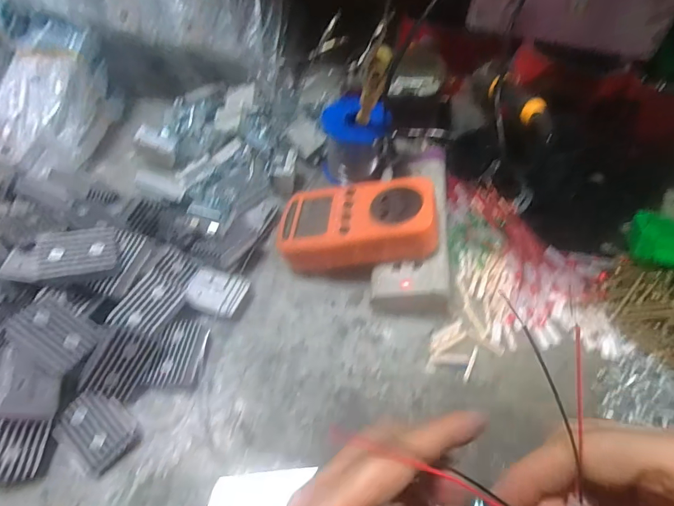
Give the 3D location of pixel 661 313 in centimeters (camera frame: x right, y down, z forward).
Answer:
(26.1, 4.8, 31.4)

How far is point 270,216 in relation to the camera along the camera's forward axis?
0.39 m

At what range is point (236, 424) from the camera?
0.29 metres

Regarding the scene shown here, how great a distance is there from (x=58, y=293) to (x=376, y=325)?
0.742 ft

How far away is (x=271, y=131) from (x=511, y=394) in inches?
13.08

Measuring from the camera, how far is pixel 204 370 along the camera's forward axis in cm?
30.8

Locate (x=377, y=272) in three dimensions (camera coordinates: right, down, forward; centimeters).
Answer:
(3.4, 1.6, 33.5)

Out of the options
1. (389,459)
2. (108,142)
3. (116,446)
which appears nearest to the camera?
(389,459)

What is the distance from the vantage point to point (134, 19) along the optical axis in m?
0.43

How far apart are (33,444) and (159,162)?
27.8 cm

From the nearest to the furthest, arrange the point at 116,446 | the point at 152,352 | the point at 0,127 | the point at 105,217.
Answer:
1. the point at 116,446
2. the point at 152,352
3. the point at 105,217
4. the point at 0,127

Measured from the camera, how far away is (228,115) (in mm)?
459

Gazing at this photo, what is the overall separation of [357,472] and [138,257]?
23.1cm

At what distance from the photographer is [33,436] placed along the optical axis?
0.27 m

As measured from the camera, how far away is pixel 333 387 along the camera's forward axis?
0.30m

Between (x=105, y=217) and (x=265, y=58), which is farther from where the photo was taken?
(x=265, y=58)

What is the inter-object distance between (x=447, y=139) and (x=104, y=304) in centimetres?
36.2

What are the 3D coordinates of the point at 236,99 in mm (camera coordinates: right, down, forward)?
(-108, -166, 460)

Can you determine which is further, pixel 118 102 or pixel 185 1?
pixel 118 102

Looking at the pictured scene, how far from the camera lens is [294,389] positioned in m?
0.30

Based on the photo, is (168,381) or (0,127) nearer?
(168,381)

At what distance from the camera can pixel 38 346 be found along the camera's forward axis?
273 mm

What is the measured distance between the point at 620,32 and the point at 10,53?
60.7 centimetres
